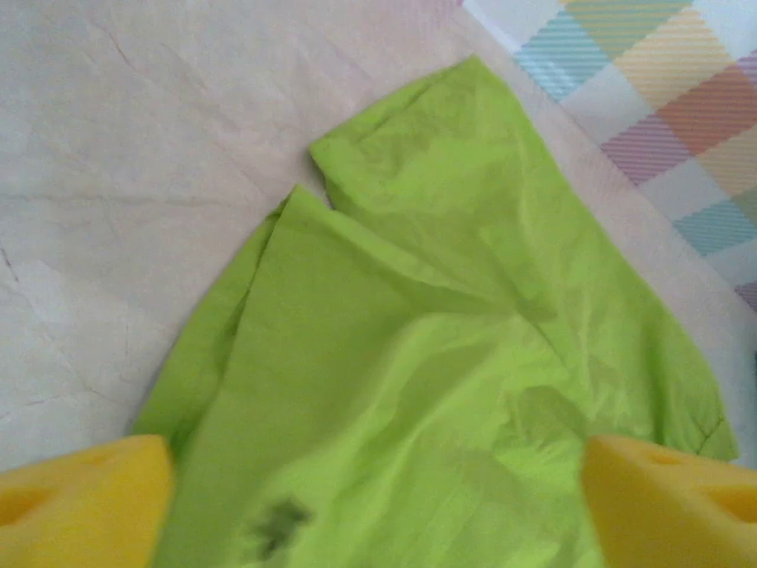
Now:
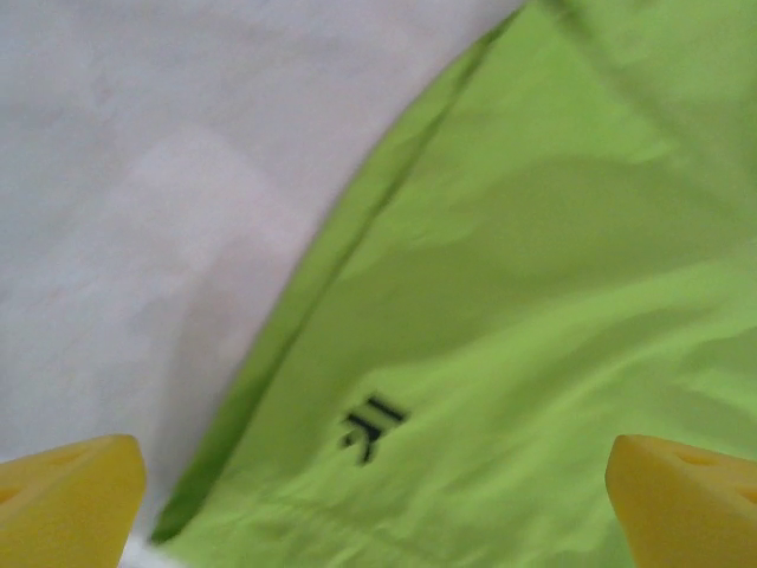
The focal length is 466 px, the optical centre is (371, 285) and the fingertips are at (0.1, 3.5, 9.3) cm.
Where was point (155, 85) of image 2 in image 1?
[54, 249]
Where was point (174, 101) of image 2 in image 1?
[71, 259]
